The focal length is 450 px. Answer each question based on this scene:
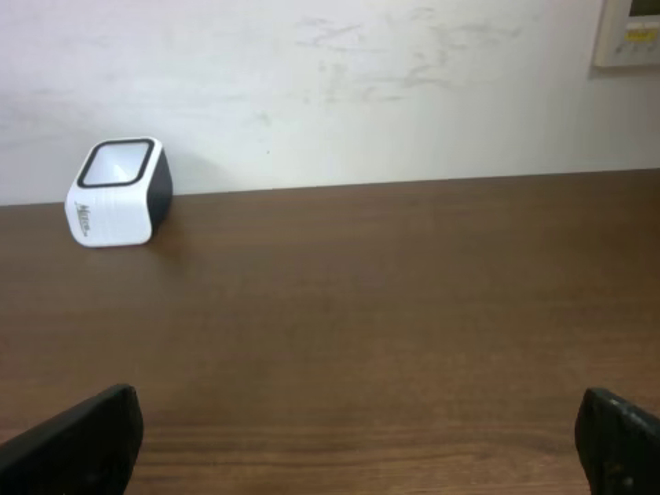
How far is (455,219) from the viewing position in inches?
20.52

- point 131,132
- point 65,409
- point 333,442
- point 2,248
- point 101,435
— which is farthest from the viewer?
point 131,132

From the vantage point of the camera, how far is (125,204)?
0.50 meters

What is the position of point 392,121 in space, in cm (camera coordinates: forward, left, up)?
(58.9, -8.4, 16.7)

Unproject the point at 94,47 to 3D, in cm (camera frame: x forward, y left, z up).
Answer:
(54.7, 28.2, 24.0)

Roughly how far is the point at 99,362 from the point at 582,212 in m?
0.52

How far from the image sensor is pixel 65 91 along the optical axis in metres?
0.57

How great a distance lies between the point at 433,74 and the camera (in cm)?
55.7

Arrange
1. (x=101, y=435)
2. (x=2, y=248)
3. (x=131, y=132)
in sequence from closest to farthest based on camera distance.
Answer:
(x=101, y=435) → (x=2, y=248) → (x=131, y=132)

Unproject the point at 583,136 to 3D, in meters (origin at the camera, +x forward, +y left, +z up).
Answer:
(0.596, -0.353, 0.154)

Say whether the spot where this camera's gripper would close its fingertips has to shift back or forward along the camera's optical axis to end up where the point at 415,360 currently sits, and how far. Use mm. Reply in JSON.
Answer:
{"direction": "forward", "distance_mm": 236}

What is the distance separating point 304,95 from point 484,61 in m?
0.23

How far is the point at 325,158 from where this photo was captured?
0.61 meters

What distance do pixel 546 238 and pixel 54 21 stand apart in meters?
0.61

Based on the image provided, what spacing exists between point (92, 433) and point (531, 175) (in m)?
0.65

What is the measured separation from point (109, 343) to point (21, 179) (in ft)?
1.29

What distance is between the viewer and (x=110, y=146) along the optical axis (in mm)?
555

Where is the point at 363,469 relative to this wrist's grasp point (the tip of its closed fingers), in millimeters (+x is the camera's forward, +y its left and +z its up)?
(166, -15, -96)

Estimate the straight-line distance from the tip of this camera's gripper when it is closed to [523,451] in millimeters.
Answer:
218

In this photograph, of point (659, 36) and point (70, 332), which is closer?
point (70, 332)

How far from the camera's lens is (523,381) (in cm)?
30.5

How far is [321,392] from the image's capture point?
312mm

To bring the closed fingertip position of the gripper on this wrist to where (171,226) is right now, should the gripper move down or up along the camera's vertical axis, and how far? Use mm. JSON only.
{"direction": "up", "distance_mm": 61}

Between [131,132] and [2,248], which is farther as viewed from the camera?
[131,132]

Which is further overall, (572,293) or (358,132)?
(358,132)

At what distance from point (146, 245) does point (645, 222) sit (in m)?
0.57

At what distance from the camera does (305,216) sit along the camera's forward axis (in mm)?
556
